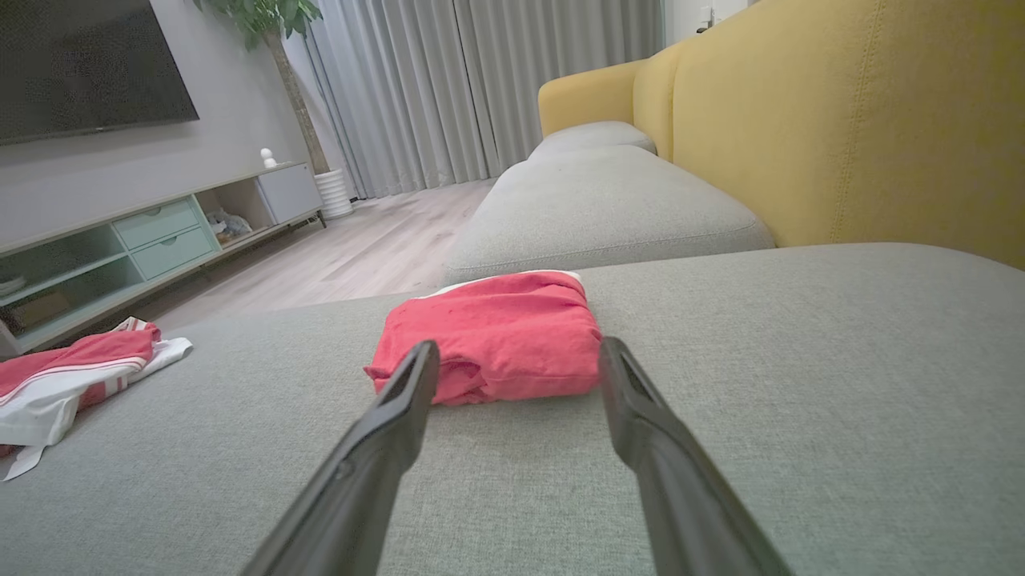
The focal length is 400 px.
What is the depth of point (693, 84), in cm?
110.1
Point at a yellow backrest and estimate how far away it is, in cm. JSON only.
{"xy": [842, 106], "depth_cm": 47.0}
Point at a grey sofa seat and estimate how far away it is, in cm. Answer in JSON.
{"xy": [599, 206], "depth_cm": 72.6}
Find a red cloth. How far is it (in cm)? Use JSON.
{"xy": [510, 325], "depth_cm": 26.1}
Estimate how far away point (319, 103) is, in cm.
355.2
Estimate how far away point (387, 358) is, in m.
0.275
